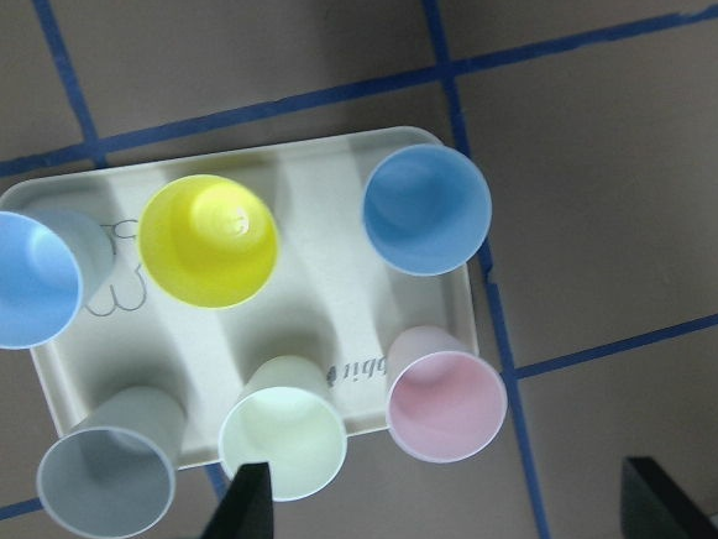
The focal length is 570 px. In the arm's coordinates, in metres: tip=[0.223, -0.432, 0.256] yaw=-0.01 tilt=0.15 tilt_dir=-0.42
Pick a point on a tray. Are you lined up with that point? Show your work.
Tray: pixel (334, 304)
Going straight down, the gripper lands at: (367, 285)
Gap right in the image: about -0.024 m
Gap up in the image: about -0.013 m
Image right, in the arm's axes = (cos(yaw), sin(yaw)) = (cos(-0.01), sin(-0.01)) = (1.000, -0.010)
Image up, in the arm's axes = (-sin(yaw), cos(yaw)) = (0.010, 1.000)
Move = gap right * image right + gap up * image up = -0.024 * (1.000, -0.010) + (-0.013) * (0.010, 1.000) = (-0.024, -0.013) m
New position = tip + move = (0.223, -0.432) + (-0.024, -0.013) = (0.199, -0.445) m
Distance to move = sqrt((-0.024)^2 + (-0.013)^2) = 0.027 m
Lined up (within 0.02 m)? 0.027 >= 0.02, so no
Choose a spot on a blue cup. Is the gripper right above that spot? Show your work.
Blue cup: pixel (426, 202)
Going straight down, the gripper lands at: (367, 285)
Gap right in the image: about 0.041 m
Gap up in the image: about 0.059 m
Image right, in the arm's axes = (cos(yaw), sin(yaw)) = (cos(-0.01), sin(-0.01)) = (1.000, -0.010)
Image up, in the arm's axes = (-sin(yaw), cos(yaw)) = (0.010, 1.000)
Move = gap right * image right + gap up * image up = 0.041 * (1.000, -0.010) + 0.059 * (0.010, 1.000) = (0.042, 0.059) m
New position = tip + move = (0.223, -0.432) + (0.042, 0.059) = (0.265, -0.373) m
Distance to move = sqrt(0.042^2 + 0.059^2) = 0.072 m
Lined up (within 0.02 m)? 0.072 >= 0.02, so no
